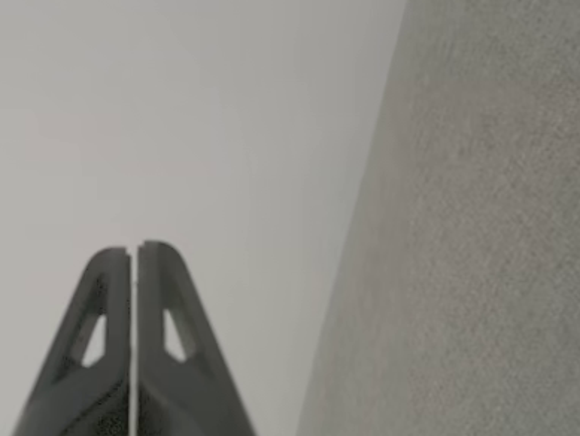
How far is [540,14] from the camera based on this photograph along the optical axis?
268 millimetres

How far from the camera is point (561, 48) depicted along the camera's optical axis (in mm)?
256

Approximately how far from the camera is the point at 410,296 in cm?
38.4

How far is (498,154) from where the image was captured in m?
0.294

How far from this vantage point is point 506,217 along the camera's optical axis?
0.291 meters

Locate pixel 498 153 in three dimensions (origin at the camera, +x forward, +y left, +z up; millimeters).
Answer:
(294, -75, 25)

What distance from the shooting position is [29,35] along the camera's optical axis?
1.628ft

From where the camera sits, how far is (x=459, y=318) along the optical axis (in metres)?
0.328

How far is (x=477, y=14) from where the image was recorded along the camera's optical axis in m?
0.312

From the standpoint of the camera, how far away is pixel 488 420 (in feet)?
1.004
